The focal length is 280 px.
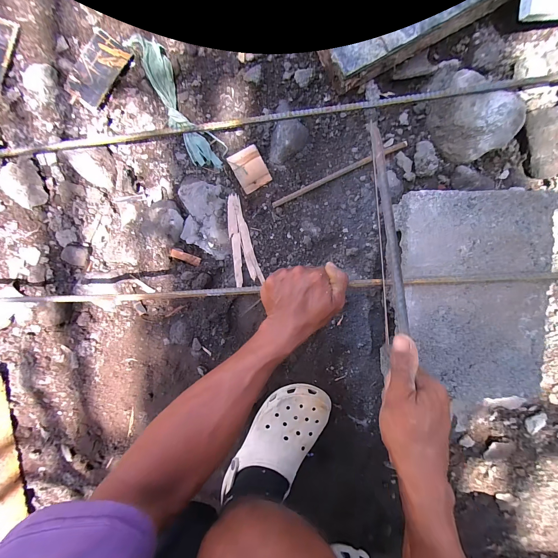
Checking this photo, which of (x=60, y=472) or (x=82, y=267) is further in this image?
(x=60, y=472)

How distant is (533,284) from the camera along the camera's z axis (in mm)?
347

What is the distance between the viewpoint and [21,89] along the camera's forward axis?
1.580ft

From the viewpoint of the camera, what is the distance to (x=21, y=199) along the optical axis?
499mm

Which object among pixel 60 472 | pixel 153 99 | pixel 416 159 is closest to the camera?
pixel 416 159

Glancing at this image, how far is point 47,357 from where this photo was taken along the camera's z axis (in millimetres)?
523

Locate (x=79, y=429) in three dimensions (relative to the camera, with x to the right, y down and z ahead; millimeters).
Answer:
(-395, 297, 544)

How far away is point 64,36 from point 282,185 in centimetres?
45.5

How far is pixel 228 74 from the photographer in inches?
19.56

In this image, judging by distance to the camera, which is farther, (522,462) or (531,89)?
(522,462)

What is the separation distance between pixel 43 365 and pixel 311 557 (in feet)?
1.92

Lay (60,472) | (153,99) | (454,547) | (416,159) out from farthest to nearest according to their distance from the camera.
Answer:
(60,472), (153,99), (416,159), (454,547)

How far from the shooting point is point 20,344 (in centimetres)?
53.0

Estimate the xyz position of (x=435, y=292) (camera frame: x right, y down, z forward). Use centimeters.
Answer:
(20.7, 1.7, 36.3)

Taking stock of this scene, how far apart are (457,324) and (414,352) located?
0.452 feet

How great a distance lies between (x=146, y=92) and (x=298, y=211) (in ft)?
1.16

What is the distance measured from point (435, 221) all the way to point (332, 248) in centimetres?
17.1

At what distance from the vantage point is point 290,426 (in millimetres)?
470

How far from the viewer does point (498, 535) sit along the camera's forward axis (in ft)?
1.76

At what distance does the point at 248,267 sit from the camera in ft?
1.63

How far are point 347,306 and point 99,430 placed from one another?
537 millimetres

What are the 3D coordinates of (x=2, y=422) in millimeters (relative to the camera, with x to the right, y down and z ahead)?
(-557, 289, 555)

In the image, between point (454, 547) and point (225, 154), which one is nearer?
point (454, 547)
